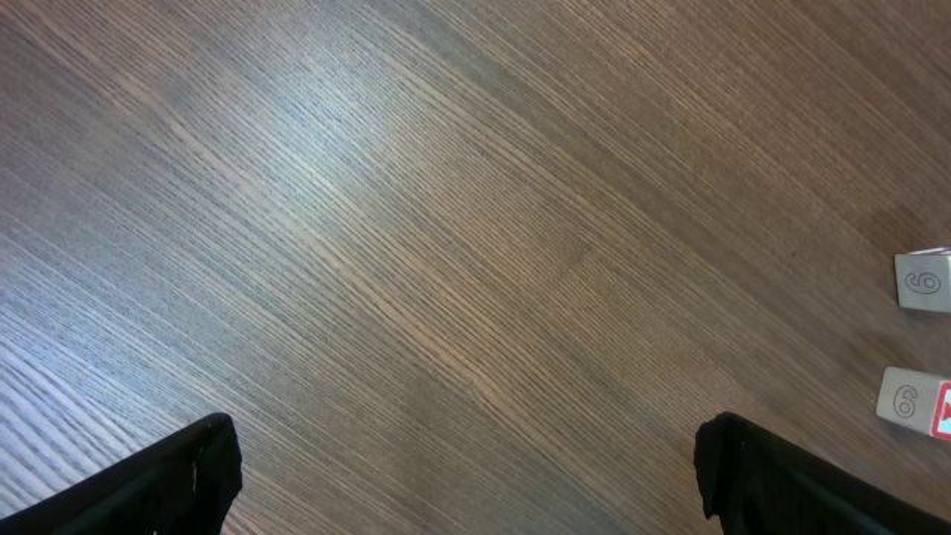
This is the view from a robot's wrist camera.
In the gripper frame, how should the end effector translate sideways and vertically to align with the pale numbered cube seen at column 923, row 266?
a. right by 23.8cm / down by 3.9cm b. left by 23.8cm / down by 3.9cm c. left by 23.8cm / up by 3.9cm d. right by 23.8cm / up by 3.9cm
a.

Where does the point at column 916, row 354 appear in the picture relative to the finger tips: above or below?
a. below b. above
b.

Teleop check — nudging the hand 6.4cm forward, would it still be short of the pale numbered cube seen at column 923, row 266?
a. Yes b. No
a.

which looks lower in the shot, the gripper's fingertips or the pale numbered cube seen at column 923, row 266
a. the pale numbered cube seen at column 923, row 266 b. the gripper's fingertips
b.

